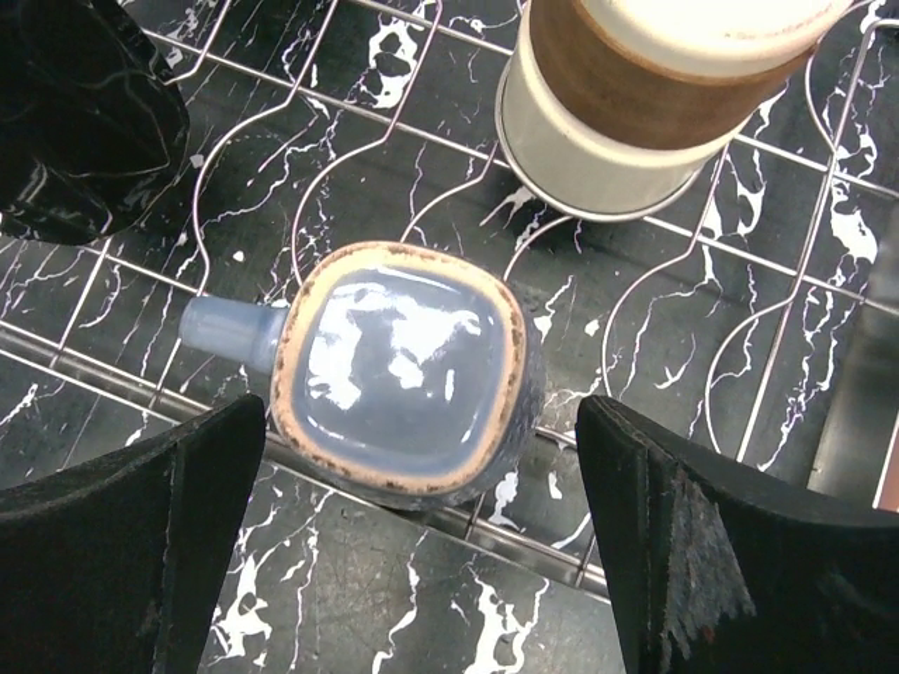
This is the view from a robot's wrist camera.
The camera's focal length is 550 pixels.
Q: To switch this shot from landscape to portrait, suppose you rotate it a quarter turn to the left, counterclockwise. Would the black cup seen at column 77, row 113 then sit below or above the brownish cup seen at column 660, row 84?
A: Below.
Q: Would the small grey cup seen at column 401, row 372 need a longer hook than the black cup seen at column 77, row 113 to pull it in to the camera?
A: No.
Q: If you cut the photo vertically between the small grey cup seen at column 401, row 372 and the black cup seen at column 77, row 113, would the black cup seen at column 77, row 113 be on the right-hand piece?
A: No.
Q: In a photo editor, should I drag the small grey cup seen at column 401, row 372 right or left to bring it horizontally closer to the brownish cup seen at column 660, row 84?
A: Right.
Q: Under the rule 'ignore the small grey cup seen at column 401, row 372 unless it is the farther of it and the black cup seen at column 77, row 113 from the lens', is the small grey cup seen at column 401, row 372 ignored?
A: Yes.
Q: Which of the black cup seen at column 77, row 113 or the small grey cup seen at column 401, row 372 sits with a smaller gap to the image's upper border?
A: The black cup.
